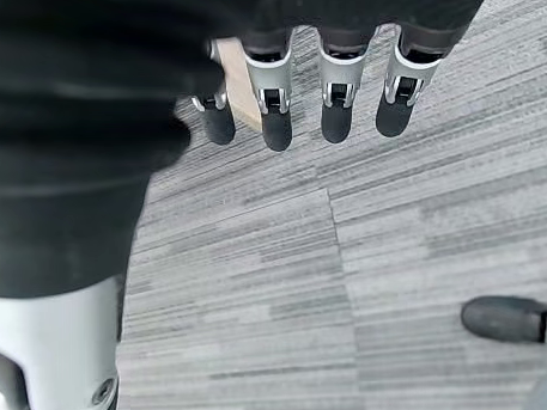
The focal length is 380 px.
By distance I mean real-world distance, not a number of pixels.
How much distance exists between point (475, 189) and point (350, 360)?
0.344m

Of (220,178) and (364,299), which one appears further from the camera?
(220,178)

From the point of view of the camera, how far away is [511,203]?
1.806 ft

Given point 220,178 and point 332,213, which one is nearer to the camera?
point 332,213

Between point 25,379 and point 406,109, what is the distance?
0.157 m

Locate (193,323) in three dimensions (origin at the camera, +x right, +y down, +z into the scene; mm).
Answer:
(-177, 260, 812)

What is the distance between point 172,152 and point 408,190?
600mm

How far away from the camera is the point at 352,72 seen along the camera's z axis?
14.5 centimetres

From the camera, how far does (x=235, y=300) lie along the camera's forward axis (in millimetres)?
767

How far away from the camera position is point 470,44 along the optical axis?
1.958ft

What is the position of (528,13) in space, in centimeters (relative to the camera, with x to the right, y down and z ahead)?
(36.2, -27.2, 56.6)

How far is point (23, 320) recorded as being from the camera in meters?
0.064

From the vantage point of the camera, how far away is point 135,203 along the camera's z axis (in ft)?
0.226

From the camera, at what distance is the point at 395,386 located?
24.05 inches

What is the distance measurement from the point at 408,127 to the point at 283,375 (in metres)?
0.498

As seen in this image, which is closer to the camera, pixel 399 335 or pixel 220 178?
pixel 399 335

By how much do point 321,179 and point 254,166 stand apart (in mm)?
149

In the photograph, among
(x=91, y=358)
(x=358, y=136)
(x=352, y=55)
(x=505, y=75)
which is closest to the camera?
(x=91, y=358)

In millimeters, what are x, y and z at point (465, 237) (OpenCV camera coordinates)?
(286, 49, 576)

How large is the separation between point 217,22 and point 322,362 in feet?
2.263

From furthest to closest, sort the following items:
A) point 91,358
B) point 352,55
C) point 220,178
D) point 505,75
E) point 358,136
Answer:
point 220,178, point 358,136, point 505,75, point 352,55, point 91,358

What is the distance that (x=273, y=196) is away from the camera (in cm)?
74.0

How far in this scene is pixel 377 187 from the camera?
2.109ft
